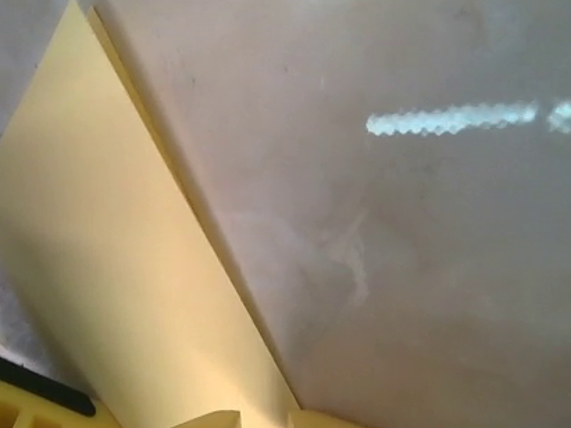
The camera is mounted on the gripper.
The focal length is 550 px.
(1) Say the depth of the paper at (118, 239). Use inches.
Solution: 4.7
(2) Give me the depth of pixel (313, 293). Use inches.
Solution: 3.3
(3) I'd like the distance from the camera to pixel (270, 377). Use inches.
Solution: 3.8
(4) What distance is pixel (414, 393) from the camera at? Use inches.
Solution: 3.0
(5) dist the paper at (118, 239) to pixel (313, 293)? Use inches.
Solution: 2.1
(6) Which is the more faraway one, pixel (392, 406) or pixel (43, 338)?
Solution: pixel (43, 338)
(7) Can you tell how far pixel (286, 25) is from the camera? Use inches.
Solution: 3.0
(8) Can you tell if pixel (289, 409) is more than 6 in away from the camera? True or false?
Solution: false
